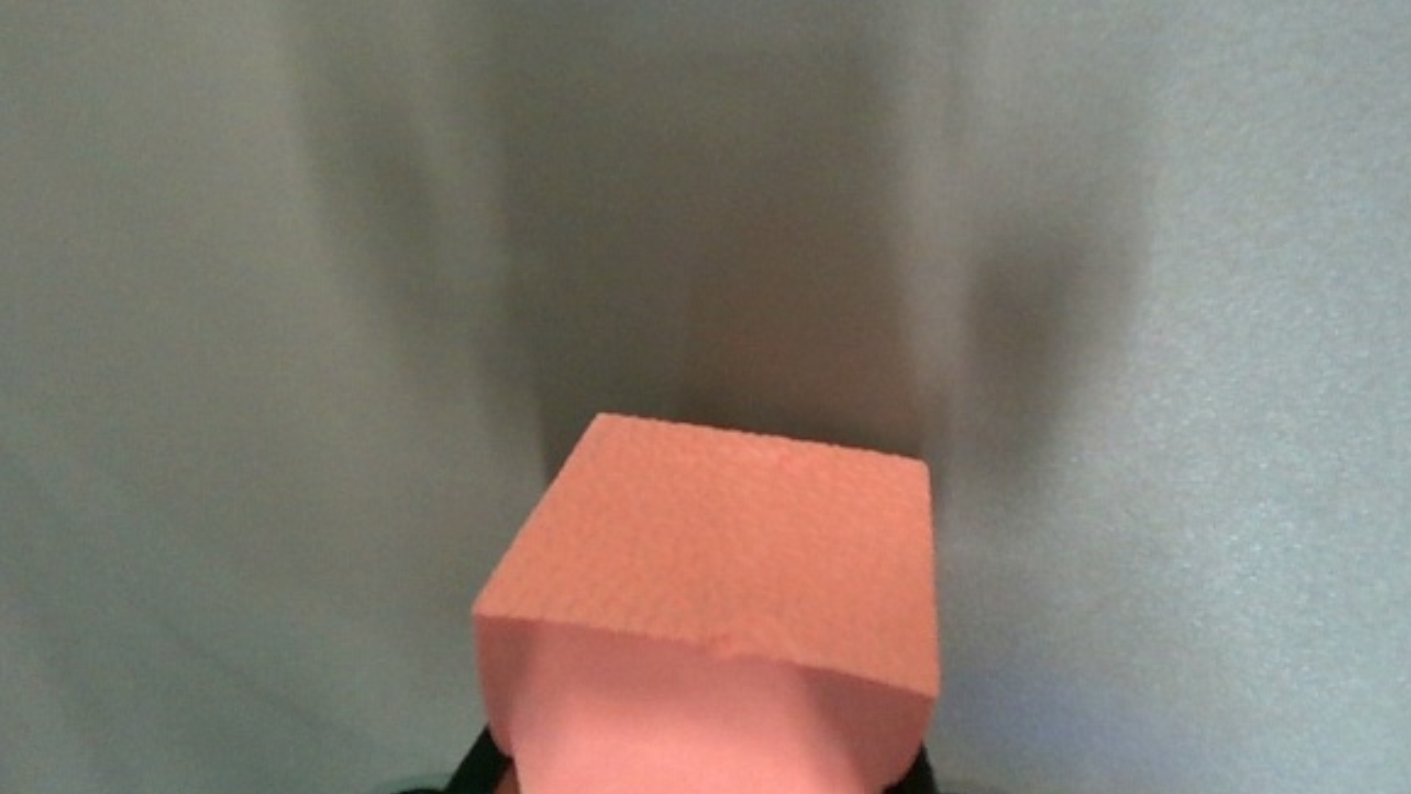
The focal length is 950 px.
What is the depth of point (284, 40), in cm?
17.3
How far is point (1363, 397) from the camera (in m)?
0.14
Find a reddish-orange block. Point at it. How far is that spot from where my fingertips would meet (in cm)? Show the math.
Where the fingertips would meet: pixel (709, 761), depth ≈ 16.4 cm
Reddish-orange block: pixel (704, 619), depth ≈ 12.2 cm
Ahead = object depth − fingertip depth = 12.2 − 16.4 = -4.2 cm
Right of the fingertips ≈ 0.2 cm
Down from the fingertips ≈ -3.4 cm
Total distance = √(ahead² + right² + down²) = √((-4.2)² + 0.2² + (-3.4)²) = 5.4 cm
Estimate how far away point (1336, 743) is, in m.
0.17
